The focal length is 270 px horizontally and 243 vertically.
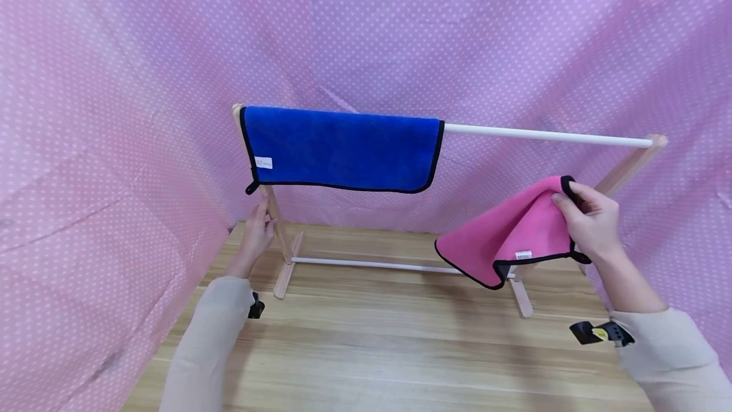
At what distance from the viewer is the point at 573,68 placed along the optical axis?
41.9 cm

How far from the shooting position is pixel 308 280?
671mm

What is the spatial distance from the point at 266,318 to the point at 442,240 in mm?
436

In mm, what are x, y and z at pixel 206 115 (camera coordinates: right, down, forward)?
(-336, -208, 547)

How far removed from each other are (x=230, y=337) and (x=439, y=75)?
0.57m

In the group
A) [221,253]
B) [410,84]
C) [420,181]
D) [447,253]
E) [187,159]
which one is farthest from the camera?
[221,253]

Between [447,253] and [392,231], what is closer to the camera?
[447,253]

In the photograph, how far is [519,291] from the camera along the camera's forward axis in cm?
65.8

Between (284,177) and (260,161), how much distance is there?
48 mm

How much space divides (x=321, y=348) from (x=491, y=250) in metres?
0.41

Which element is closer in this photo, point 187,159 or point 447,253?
point 447,253

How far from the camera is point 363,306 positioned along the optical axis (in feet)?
2.04

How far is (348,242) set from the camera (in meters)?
0.75

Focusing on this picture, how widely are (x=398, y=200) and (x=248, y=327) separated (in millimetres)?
477

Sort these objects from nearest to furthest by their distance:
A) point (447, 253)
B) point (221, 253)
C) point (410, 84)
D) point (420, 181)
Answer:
1. point (420, 181)
2. point (410, 84)
3. point (447, 253)
4. point (221, 253)

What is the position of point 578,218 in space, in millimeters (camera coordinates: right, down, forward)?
(264, 17, 335)

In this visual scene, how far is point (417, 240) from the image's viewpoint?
770mm

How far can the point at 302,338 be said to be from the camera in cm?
56.5

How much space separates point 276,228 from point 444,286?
444 mm

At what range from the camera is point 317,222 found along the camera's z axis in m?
0.80

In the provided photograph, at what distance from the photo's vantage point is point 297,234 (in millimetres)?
775

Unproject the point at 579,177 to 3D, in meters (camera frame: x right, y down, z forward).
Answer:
(0.481, -0.075, 0.608)

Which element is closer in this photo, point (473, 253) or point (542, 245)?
point (542, 245)
